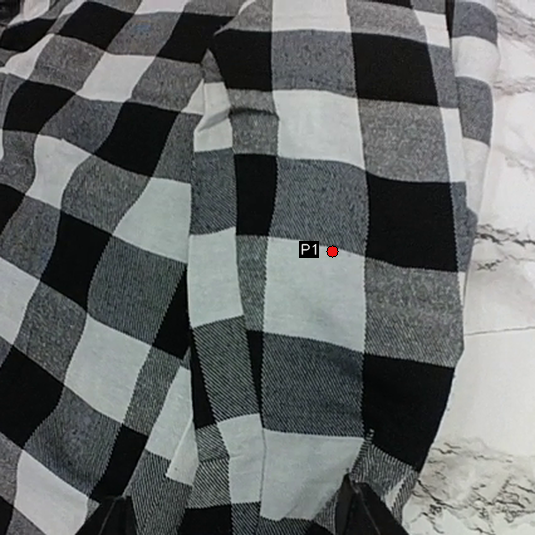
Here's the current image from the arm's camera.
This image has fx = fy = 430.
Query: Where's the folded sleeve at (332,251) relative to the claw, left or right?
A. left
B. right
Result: B
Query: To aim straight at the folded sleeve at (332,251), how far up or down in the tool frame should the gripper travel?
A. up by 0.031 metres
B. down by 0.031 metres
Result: A
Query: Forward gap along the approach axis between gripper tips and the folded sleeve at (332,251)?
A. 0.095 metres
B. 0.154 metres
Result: A
